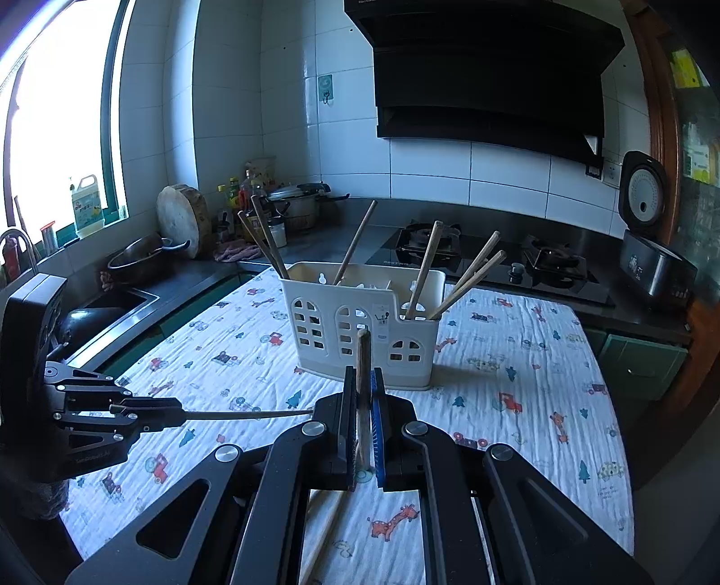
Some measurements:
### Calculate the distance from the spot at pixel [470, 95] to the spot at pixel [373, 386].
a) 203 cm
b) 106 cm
b)

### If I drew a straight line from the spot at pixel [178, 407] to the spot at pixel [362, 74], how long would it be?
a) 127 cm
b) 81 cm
a)

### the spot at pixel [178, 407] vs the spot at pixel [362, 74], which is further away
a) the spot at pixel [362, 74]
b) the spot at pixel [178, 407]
a)

